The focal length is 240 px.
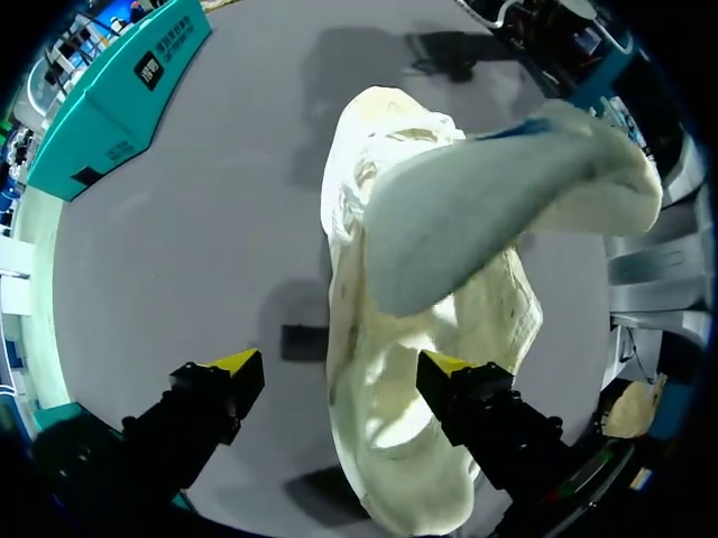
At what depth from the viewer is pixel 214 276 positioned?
0.584 feet

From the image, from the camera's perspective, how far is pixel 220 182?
0.619 feet

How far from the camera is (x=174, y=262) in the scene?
0.179 m

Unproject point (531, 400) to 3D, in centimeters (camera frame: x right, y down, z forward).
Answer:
(18.7, 13.8, 16.5)

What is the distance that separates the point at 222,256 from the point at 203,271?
24 millimetres

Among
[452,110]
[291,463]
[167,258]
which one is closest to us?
[291,463]

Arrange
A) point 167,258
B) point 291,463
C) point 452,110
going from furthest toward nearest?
point 452,110 → point 167,258 → point 291,463

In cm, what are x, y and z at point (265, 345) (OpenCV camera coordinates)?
(-6.8, 6.1, 17.2)

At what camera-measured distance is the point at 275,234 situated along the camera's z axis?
7.20 inches

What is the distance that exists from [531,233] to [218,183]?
12.12 inches

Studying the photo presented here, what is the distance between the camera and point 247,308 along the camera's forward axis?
0.175 metres

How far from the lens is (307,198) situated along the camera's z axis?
0.187 meters

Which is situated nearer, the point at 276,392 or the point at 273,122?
the point at 276,392

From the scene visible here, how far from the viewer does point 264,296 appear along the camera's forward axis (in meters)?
0.177

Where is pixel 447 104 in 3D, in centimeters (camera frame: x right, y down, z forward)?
(10.7, -18.3, 20.4)

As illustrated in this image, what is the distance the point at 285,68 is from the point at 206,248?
23.8 centimetres

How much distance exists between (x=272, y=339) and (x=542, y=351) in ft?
0.841

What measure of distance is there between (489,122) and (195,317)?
0.366 meters

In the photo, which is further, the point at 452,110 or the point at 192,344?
the point at 452,110

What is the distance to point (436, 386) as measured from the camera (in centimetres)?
8.5

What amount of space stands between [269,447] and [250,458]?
0.031 metres

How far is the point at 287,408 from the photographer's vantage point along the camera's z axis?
0.542 feet

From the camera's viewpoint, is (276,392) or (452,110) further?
(452,110)
